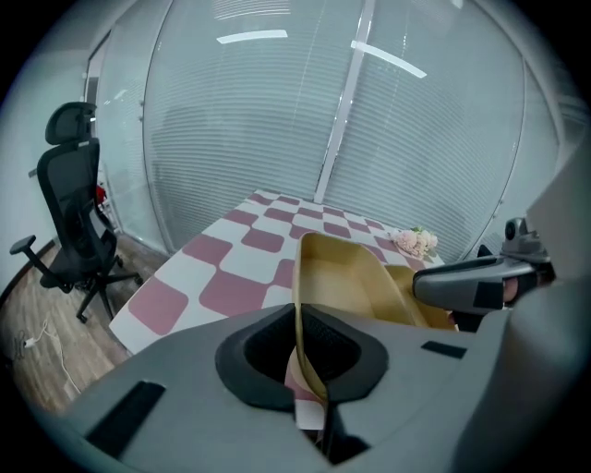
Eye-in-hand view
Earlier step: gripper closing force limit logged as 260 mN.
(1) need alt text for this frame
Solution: Robot gripper at a tan container above a pink and white checkered tabletop in an office.
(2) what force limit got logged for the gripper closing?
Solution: It was logged as 260 mN.
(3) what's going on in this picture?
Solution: A wrist-camera view shows a gripper at a yellowish open container over a pink and white checkered table, with a black office chair off to the left and glass panels with blinds behind.
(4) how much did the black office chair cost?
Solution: can't tell from the photo
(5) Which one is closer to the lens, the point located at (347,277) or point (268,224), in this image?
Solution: The point located at (347,277)
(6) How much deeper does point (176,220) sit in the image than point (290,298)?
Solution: 21.9 inches
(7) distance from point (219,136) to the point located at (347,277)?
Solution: 27.0 inches
